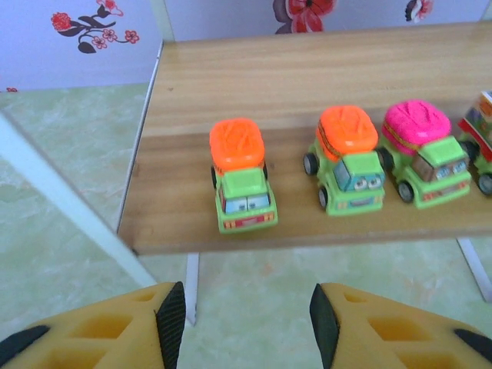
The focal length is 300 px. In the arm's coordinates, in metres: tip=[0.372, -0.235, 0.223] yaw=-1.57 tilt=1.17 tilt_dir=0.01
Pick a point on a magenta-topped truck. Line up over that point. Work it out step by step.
Magenta-topped truck: pixel (423, 150)
Where the gripper would land: (251, 316)
Offset right in the picture ≈ 0.081 m
Offset up in the picture ≈ 0.067 m
Picture right, in the arm's axes = (cos(yaw), sin(yaw)) = (cos(-1.57), sin(-1.57)) = (0.001, -1.000)
Picture up, in the arm's axes = (-sin(yaw), cos(yaw)) = (1.000, 0.001)
Move = offset right × picture right + offset up × picture up = 0.081 × (0.001, -1.000) + 0.067 × (1.000, 0.001) = (0.067, -0.081) m
Goal = tip + move = (0.372, -0.235) + (0.067, -0.081) = (0.439, -0.316) m
Distance to move = √(0.067² + (-0.081)²) = 0.105 m
Lined up before the move (within 0.02 m)? 0.105 ≥ 0.02, so no
